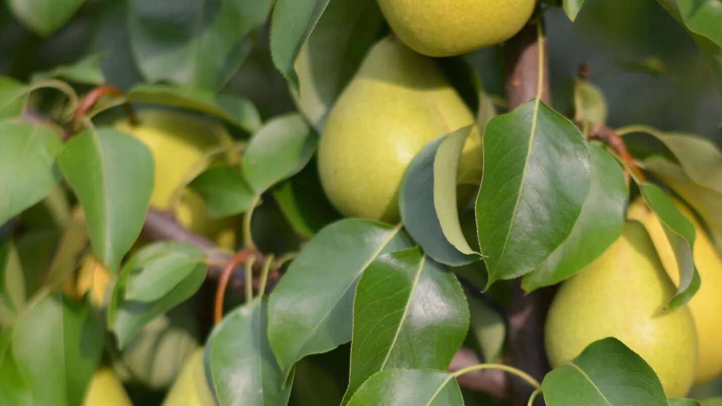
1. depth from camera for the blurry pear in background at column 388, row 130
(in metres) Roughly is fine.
About 0.72 metres from the camera.
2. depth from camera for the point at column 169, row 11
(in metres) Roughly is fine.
About 0.80 metres from the camera.
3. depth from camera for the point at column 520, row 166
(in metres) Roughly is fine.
About 0.66 metres from the camera.
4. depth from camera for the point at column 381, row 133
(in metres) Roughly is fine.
About 0.72 metres from the camera.
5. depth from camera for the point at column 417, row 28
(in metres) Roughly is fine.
About 0.69 metres from the camera.
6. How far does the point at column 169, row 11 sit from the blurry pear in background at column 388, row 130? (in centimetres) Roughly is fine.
Around 15 centimetres, point to point.
